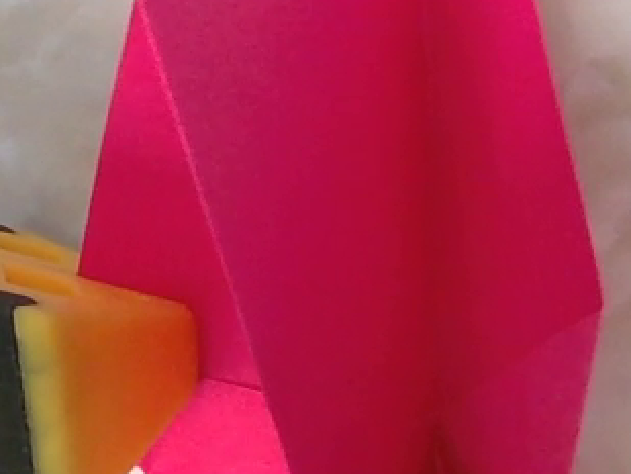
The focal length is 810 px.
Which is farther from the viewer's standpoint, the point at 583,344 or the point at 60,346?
the point at 583,344

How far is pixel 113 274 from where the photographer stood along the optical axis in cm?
13.2

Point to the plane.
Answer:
[346, 154]

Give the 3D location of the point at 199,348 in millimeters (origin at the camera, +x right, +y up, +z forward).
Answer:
(-19, -18, 129)

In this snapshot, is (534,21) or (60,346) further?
(534,21)

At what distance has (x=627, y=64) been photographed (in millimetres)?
117

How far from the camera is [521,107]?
11.6cm

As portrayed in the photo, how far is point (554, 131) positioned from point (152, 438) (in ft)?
0.237

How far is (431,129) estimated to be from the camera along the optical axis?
11.8 centimetres

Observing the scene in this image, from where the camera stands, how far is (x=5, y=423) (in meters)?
0.092

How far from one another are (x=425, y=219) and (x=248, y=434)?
0.151 feet

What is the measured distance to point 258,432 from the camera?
0.130m

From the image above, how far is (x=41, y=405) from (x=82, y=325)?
11mm

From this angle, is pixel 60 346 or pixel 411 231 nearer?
pixel 60 346

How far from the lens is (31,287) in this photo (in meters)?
0.107

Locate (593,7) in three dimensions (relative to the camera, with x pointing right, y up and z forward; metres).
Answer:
(0.040, 0.033, 0.119)

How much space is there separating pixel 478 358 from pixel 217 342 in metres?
0.041

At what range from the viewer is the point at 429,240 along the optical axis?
0.387ft
